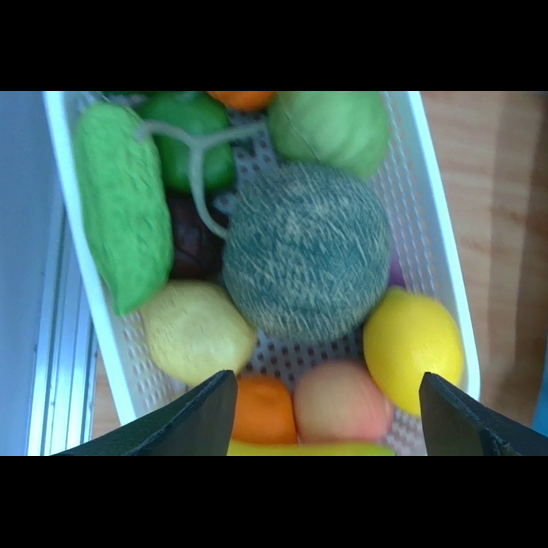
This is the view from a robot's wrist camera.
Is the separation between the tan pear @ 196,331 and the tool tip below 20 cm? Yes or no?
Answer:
yes
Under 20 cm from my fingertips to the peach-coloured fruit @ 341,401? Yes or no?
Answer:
yes
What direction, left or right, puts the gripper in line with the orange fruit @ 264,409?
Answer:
left
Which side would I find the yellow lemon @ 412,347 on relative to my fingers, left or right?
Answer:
right
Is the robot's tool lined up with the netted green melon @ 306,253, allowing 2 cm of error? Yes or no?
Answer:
no
